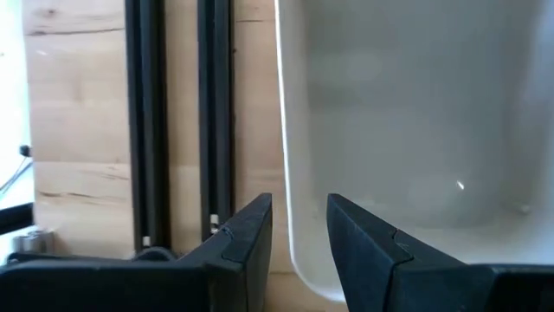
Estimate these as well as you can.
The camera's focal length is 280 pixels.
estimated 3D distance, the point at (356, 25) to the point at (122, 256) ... 26.2 cm.
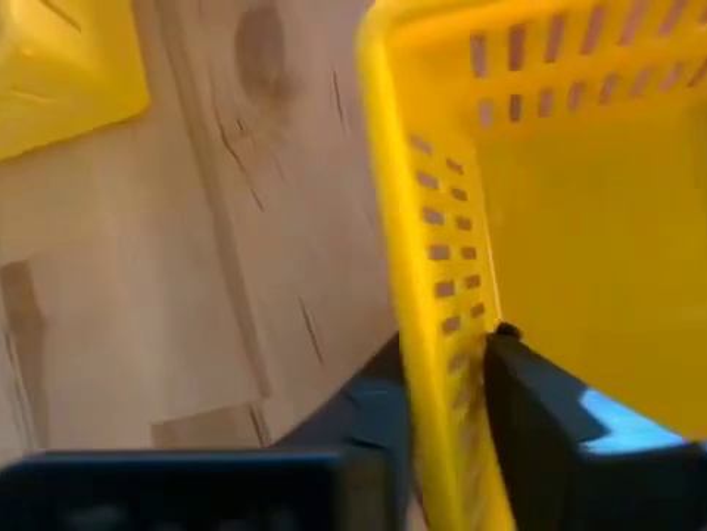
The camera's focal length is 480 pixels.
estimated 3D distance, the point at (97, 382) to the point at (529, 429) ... 15.1 cm.
